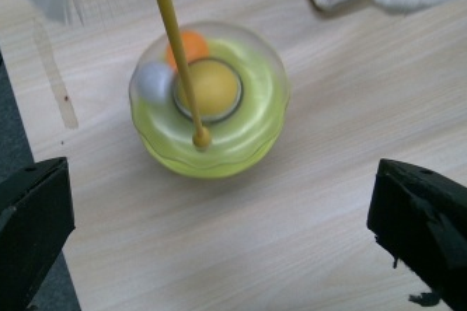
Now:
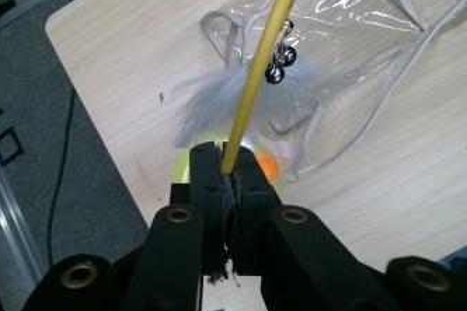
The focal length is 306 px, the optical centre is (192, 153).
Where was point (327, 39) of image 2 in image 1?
out of view
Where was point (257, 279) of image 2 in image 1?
[238, 289]
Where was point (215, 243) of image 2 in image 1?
on the gripper
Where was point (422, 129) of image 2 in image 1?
out of view
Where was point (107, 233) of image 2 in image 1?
hidden
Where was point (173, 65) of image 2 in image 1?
out of view
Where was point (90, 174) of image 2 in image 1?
[14, 131]
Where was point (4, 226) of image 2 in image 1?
out of view
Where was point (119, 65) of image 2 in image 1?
out of view
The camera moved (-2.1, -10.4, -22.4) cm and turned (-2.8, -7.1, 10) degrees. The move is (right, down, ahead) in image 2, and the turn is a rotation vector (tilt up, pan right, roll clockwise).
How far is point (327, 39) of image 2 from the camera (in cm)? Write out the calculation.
Same point in image 1: out of view, so can't triangulate
Depth by eye ≈ 43.4 cm
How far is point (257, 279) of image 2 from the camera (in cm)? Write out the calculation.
Same point in image 1: (238, 289)
Lens distortion: small
With the camera's turn undone = (238, 289) rotated by (2.8, 7.1, -10) degrees = (298, 262)
Shift in x = 298 - 257 = 41 px
Pixels from centre = 298 - 192 = 106 px
Depth = (focal length * move right - pixels from centre * move ahead) / shift = (306 * (-2.1) - 106 * (-22.4)) / 41 = (-642.6 - (-2374.4)) / 41 = 1731.8 / 41 = 42.2 cm
